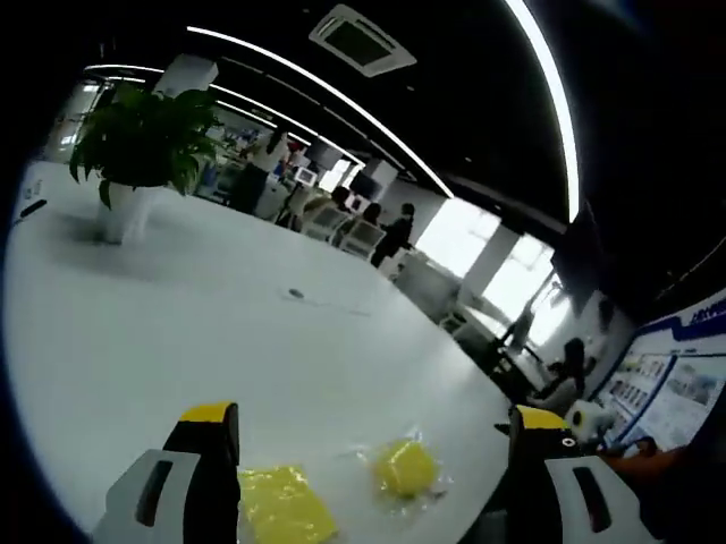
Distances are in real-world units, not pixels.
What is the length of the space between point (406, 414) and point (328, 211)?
2512 millimetres

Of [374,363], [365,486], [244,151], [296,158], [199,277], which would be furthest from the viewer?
[296,158]

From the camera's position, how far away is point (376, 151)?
5957 millimetres

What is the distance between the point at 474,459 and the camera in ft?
1.194

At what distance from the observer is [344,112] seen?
402.7 cm

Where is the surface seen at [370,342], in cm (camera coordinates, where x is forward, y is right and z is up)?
(57.7, -1.2, -11.5)

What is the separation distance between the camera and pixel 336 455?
0.252m

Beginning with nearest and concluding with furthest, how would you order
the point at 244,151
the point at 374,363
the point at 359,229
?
the point at 374,363
the point at 244,151
the point at 359,229

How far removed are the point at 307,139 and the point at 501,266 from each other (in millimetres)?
6268

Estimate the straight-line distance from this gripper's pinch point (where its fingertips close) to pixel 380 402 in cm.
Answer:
30.6

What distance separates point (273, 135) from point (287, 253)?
220.9 centimetres

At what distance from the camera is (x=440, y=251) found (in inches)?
219.86

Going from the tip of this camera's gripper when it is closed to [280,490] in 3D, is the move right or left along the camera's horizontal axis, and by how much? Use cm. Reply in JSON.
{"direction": "left", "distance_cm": 7.8}

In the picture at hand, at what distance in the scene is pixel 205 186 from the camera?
2277mm

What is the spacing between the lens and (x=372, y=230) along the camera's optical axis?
3110 mm

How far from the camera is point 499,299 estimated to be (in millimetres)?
4532

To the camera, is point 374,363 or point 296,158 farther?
point 296,158

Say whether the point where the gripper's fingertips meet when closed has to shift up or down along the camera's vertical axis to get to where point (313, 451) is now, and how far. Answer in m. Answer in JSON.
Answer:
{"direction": "down", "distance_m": 0.137}

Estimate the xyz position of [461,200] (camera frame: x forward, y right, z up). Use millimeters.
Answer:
(5468, 2164, 2409)

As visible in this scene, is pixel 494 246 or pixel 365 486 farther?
pixel 494 246

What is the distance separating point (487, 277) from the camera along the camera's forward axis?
4790 mm

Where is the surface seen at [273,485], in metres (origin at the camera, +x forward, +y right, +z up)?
(0.143, -0.086, -0.162)

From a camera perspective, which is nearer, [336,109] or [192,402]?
[192,402]

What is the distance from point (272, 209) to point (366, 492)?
3.255 m

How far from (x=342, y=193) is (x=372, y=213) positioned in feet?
2.699

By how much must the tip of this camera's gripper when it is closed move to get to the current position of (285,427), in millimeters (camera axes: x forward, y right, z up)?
(123, -107, -111)

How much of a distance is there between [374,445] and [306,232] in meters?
2.690
